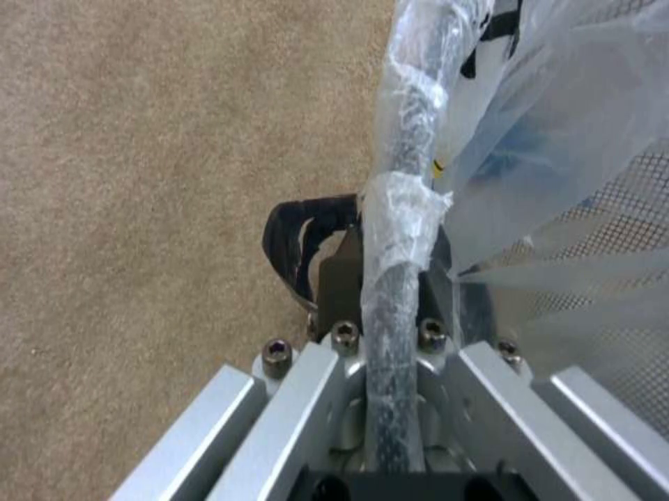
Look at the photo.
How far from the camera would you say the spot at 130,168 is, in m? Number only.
0.334
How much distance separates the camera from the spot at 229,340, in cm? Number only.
33.3
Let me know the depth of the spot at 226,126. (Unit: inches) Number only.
14.5
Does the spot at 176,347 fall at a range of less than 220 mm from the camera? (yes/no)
No
